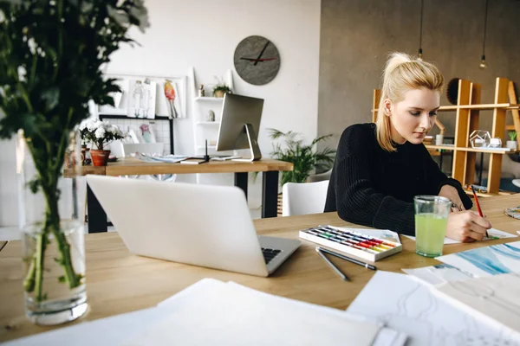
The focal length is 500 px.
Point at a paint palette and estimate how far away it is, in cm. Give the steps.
Position in the image: (351, 242)
Endpoints: (300, 231), (399, 252)
Size in pixels = sqrt((399 - 300)^2 + (252 - 231)^2) = 101 px
Actual size ≈ 23.8 cm
Depth = focal length * actual size / size in pixels = 500 * 23.8 / 101 = 117.8 cm
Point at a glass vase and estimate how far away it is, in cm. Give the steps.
Position in the image: (51, 231)
Endpoints: (48, 148), (56, 323)
Size in pixels = sqrt((56 - 48)^2 + (323 - 148)^2) = 175 px
Actual size ≈ 29.3 cm
Depth = focal length * actual size / size in pixels = 500 * 29.3 / 175 = 83.7 cm
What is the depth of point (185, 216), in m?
0.976
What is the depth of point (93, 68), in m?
0.841
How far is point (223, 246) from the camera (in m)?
0.989
